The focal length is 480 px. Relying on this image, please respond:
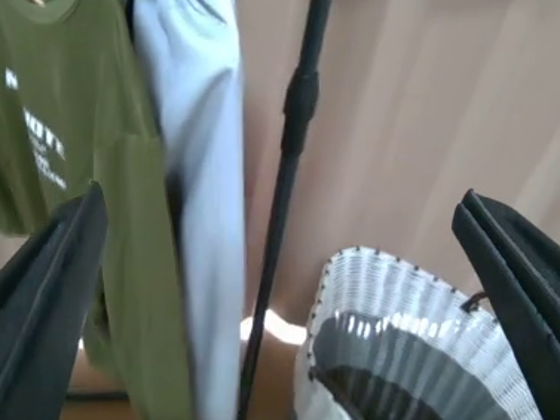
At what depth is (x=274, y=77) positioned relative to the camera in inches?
31.63

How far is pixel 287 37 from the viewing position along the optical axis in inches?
29.82

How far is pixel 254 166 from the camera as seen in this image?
3.010 ft

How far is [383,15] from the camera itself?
0.78 metres

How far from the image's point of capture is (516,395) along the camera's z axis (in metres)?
0.81
